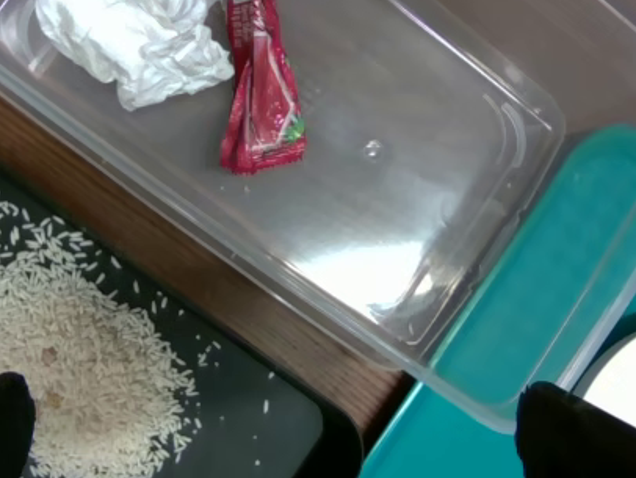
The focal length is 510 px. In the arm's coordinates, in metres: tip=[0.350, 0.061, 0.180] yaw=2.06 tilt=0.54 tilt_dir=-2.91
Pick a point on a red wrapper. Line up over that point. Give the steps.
Red wrapper: at (263, 140)
Spot straight below the gripper: (223, 307)
Error right in the image ≈ 0.016 m
Error up in the image ≈ 0.084 m
Image right, in the arm's axes = (cos(yaw), sin(yaw)) = (cos(2.06), sin(2.06)) = (-0.470, 0.883)
Image up, in the arm's axes = (-sin(yaw), cos(yaw)) = (-0.883, -0.470)
Move = error right · image right + error up · image up = 0.016 · (-0.470, 0.883) + 0.084 · (-0.883, -0.470) = (-0.082, -0.025) m
Target = tip + move = (0.350, 0.061) + (-0.082, -0.025) = (0.268, 0.036) m
Distance to move = √((-0.082)² + (-0.025)²) = 0.086 m
Lined up before the move (within 0.02 m)? 0.086 ≥ 0.02, so no
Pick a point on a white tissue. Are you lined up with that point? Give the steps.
White tissue: at (121, 18)
Spot straight below the gripper: (223, 307)
Error right in the image ≈ -0.050 m
Error up in the image ≈ 0.130 m
Image right, in the arm's axes = (cos(yaw), sin(yaw)) = (cos(2.06), sin(2.06)) = (-0.470, 0.883)
Image up, in the arm's axes = (-sin(yaw), cos(yaw)) = (-0.883, -0.470)
Move = error right · image right + error up · image up = -0.050 · (-0.470, 0.883) + 0.130 · (-0.883, -0.470) = (-0.091, -0.105) m
Target = tip + move = (0.350, 0.061) + (-0.091, -0.105) = (0.259, -0.044) m
Distance to move = √((-0.091)² + (-0.105)²) = 0.139 m
Lined up (within 0.02 m)? 0.139 ≥ 0.02, so no
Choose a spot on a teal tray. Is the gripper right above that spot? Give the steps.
Teal tray: at (440, 458)
Spot straight below the gripper: (223, 307)
Error right in the image ≈ 0.125 m
Error up in the image ≈ -0.086 m
Image right, in the arm's axes = (cos(yaw), sin(yaw)) = (cos(2.06), sin(2.06)) = (-0.470, 0.883)
Image up, in the arm's axes = (-sin(yaw), cos(yaw)) = (-0.883, -0.470)
Move = error right · image right + error up · image up = 0.125 · (-0.470, 0.883) + (-0.086) · (-0.883, -0.470) = (0.017, 0.151) m
Target = tip + move = (0.350, 0.061) + (0.017, 0.151) = (0.367, 0.212) m
Distance to move = √(0.017² + 0.151²) = 0.152 m
Lined up (within 0.02 m)? 0.152 ≥ 0.02, so no
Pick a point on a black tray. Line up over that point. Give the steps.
Black tray: at (301, 439)
Spot straight below the gripper: (223, 307)
Error right in the image ≈ 0.044 m
Error up in the image ≈ -0.072 m
Image right, in the arm's axes = (cos(yaw), sin(yaw)) = (cos(2.06), sin(2.06)) = (-0.470, 0.883)
Image up, in the arm's axes = (-sin(yaw), cos(yaw)) = (-0.883, -0.470)
Move = error right · image right + error up · image up = 0.044 · (-0.470, 0.883) + (-0.072) · (-0.883, -0.470) = (0.043, 0.073) m
Target = tip + move = (0.350, 0.061) + (0.043, 0.073) = (0.393, 0.134) m
Distance to move = √(0.043² + 0.073²) = 0.085 m
Lined up before the move (within 0.02 m)? 0.085 ≥ 0.02, so no
